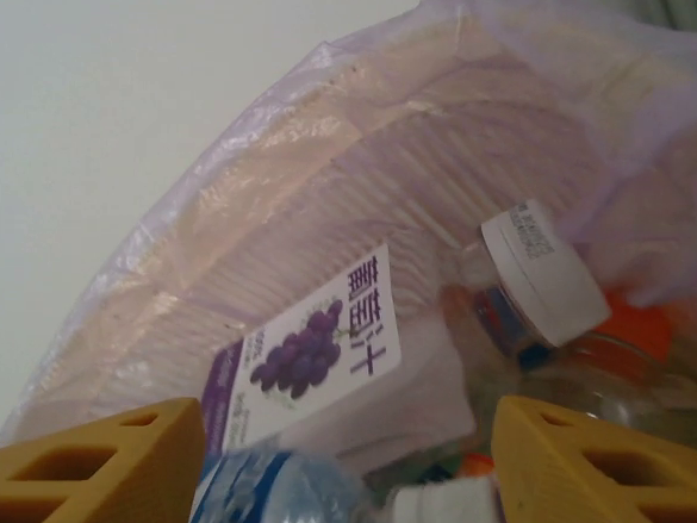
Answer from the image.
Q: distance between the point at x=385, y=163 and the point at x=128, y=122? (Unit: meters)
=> 0.282
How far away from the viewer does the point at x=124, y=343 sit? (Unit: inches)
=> 7.6
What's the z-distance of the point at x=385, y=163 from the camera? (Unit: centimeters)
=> 16.5
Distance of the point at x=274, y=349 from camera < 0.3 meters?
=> yep
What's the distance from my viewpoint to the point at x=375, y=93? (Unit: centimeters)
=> 15.3
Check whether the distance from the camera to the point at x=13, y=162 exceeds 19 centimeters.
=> yep
